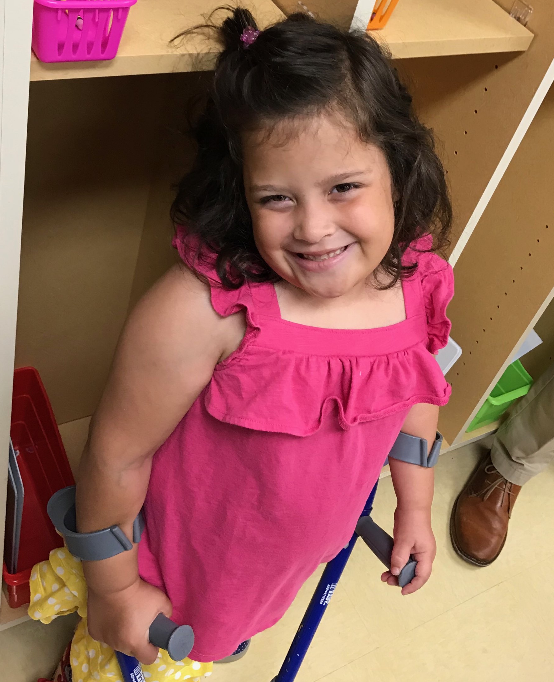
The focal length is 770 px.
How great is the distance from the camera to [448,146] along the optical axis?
126 centimetres

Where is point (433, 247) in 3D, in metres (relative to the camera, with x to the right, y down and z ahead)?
(0.22, -0.13, 1.05)

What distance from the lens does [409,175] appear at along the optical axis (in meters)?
0.86

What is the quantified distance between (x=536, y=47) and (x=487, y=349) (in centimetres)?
78

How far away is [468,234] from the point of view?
130 centimetres

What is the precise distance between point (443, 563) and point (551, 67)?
1164 millimetres

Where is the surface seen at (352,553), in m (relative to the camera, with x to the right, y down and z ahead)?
(0.17, 0.48, 1.74)

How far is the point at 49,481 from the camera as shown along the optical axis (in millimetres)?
1440

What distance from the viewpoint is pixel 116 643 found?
1015mm

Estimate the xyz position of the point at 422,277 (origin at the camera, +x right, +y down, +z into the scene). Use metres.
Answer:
(0.19, -0.09, 1.02)

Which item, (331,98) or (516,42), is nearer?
(331,98)

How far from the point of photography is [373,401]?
919 millimetres

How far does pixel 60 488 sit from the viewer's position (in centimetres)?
145

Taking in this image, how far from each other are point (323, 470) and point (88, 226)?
72 centimetres

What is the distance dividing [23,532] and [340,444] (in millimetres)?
686

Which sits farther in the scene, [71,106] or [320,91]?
[71,106]

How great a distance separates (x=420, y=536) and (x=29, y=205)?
0.84 m

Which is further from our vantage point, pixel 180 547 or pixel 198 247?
pixel 180 547

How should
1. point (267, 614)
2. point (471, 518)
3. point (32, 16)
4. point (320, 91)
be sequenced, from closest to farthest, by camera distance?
point (32, 16) → point (320, 91) → point (267, 614) → point (471, 518)

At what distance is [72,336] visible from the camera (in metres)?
1.60

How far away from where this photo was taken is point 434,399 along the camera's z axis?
994 millimetres

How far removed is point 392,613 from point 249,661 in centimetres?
33

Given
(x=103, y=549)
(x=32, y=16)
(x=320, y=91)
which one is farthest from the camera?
(x=103, y=549)
